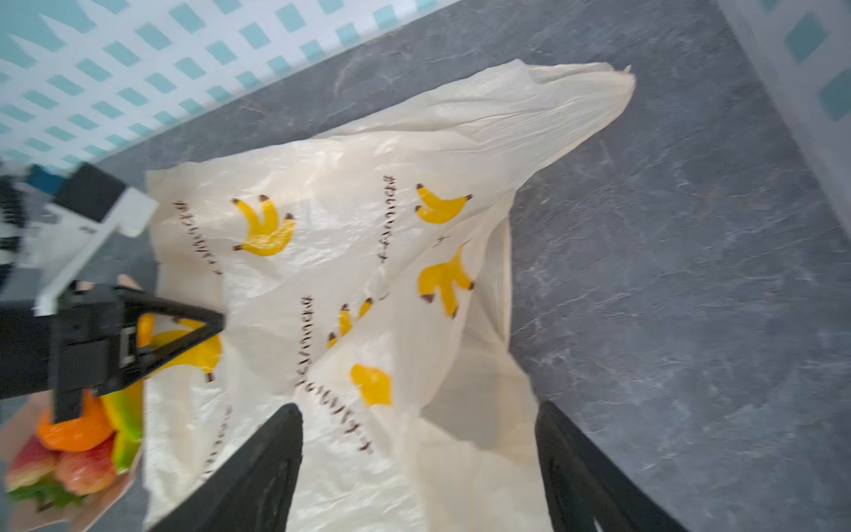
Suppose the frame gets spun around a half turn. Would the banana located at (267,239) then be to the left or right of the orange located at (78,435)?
left
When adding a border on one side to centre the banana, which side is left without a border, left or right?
right
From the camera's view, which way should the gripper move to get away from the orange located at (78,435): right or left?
right
